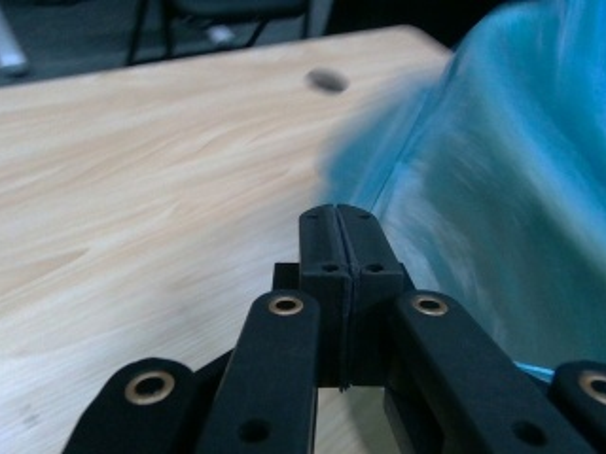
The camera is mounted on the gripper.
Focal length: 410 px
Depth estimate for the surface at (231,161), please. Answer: approximately 36.2 cm
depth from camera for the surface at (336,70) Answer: approximately 51.0 cm
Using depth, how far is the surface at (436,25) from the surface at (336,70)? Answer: approximately 94.9 cm
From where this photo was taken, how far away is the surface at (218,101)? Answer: approximately 41.4 cm
